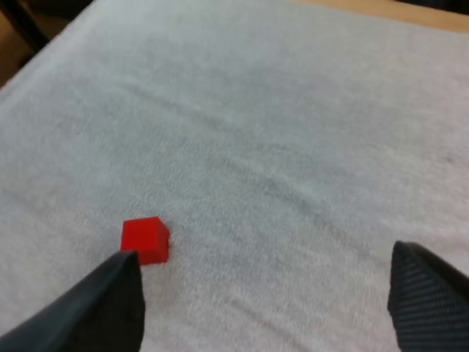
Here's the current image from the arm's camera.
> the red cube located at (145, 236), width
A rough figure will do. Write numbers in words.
five centimetres
